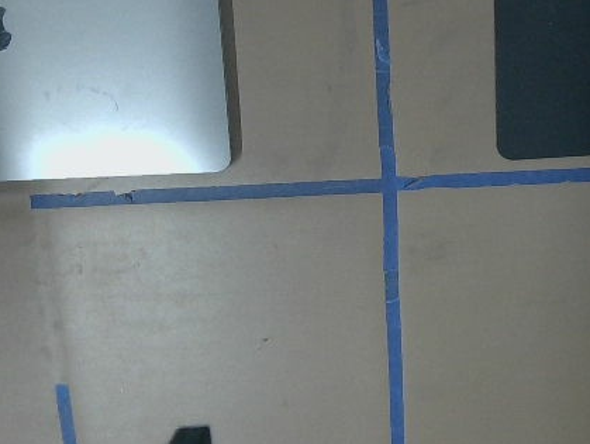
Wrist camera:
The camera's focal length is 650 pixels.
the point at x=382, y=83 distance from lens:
0.433 m
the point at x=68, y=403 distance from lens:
0.512 m
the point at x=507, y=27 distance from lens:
0.414 m
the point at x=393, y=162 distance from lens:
0.444 m
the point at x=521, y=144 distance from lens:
0.431 m
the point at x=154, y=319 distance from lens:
0.489 m
